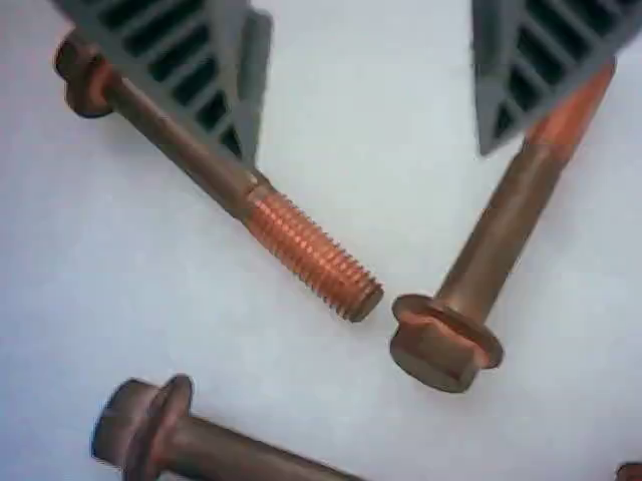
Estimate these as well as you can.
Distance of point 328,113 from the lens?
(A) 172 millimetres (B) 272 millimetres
(A)
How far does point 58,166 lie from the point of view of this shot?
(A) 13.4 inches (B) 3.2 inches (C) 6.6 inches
(C)
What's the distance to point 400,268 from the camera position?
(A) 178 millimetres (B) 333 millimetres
(A)
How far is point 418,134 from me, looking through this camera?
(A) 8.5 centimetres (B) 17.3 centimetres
(B)
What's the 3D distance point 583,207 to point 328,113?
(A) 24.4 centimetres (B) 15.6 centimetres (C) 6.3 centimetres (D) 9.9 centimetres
(D)
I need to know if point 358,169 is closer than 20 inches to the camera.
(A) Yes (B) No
(A)
